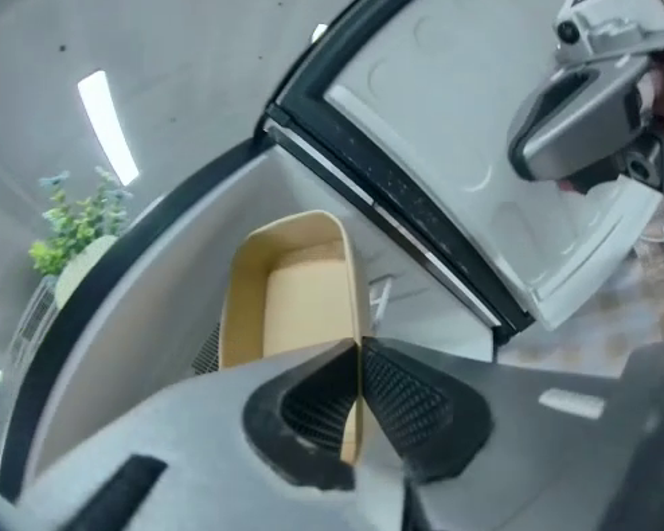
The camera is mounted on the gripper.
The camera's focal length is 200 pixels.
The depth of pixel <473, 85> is 11.2 centimeters.
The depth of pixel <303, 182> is 19.1 centimeters.
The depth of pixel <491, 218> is 16.9 centimeters.
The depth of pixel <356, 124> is 13.7 centimeters.
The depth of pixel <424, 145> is 15.0 centimeters.
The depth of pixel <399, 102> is 13.5 centimeters.
